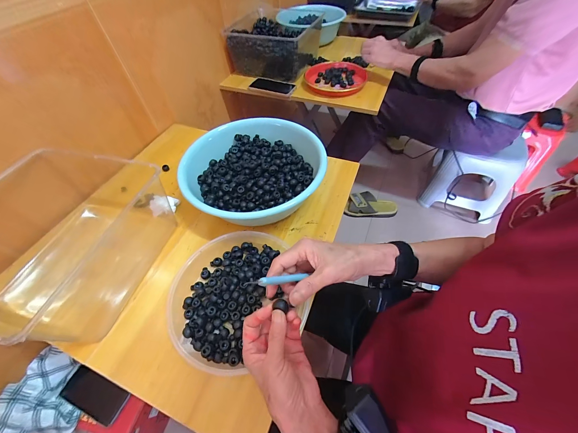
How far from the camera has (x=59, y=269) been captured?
49.0 cm

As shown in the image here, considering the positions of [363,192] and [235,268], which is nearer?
[235,268]

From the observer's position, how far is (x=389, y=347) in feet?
1.07

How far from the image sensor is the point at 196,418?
1.123ft

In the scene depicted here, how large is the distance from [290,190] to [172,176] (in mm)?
333

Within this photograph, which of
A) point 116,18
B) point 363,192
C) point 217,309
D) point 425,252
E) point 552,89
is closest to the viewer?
point 425,252

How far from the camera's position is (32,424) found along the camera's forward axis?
1.761 ft

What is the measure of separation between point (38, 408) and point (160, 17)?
39.07 inches

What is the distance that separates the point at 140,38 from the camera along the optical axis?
638mm

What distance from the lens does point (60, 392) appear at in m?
0.59

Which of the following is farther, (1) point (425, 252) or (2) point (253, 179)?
(2) point (253, 179)

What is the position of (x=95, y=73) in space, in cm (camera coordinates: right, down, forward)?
(-42.9, -31.7, 54.3)

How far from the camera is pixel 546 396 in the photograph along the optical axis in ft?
0.47

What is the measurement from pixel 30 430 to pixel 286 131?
88.4 cm

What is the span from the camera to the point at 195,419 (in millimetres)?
341

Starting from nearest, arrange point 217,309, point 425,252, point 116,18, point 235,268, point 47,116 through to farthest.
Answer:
point 425,252
point 217,309
point 235,268
point 47,116
point 116,18

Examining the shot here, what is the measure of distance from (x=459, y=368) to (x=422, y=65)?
0.80m

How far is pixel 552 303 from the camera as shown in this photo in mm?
164

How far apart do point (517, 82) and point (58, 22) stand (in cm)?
108.2

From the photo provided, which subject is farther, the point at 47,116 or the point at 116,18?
the point at 116,18

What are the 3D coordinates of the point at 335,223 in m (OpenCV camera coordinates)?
(0.099, 0.015, 0.517)

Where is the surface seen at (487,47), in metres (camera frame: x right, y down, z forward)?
(0.501, -0.427, 0.618)

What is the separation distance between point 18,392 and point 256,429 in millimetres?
605
